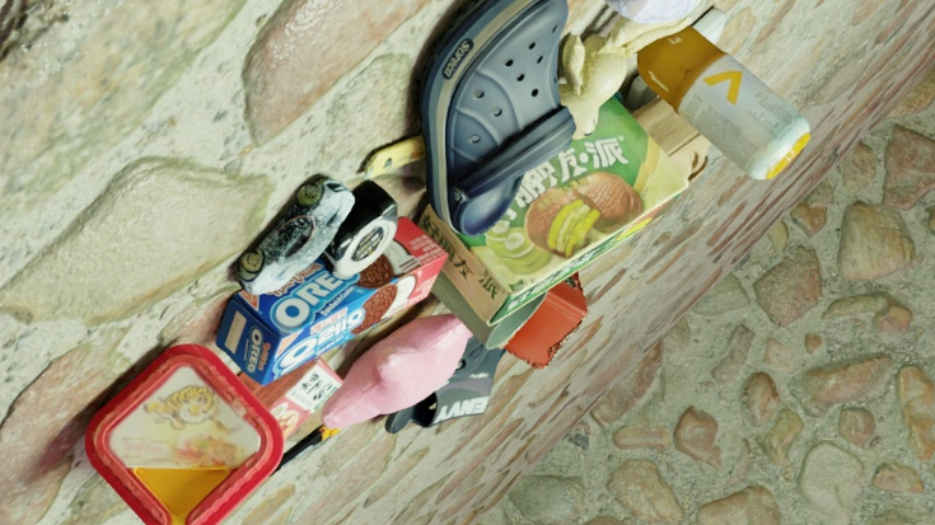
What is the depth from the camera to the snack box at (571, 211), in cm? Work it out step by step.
Edge pixels: (448, 272), (657, 140)
Real span across the view ≈ 22.3 cm
Span in pixels = √((657 − 448)² + (272 − 140)²) = 247 px
Focal length ≈ 1170 px
Distance from the camera = focal length × real span / span in pixels = 1170 × 22.3 / 247 = 105.6 cm
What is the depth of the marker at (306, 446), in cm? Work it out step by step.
Edge pixels: (273, 472), (340, 429)
Real span across the view ≈ 8.6 cm
Span in pixels = √((340 − 273)² + (472 − 429)²) = 80 px
Distance from the camera = focal length × real span / span in pixels = 1170 × 8.6 / 80 = 125.8 cm
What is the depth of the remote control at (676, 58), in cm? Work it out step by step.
Edge pixels: (720, 10), (650, 92)
Real span across the view ≈ 11.3 cm
Span in pixels = √((720 − 650)² + (92 − 10)²) = 108 px
Distance from the camera = focal length × real span / span in pixels = 1170 × 11.3 / 108 = 122.4 cm
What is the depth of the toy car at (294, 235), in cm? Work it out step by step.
Edge pixels: (343, 183), (250, 293)
Real span across the view ≈ 10.3 cm
Span in pixels = √((343 − 250)² + (293 − 183)²) = 144 px
Distance from the camera = focal length × real span / span in pixels = 1170 × 10.3 / 144 = 83.7 cm
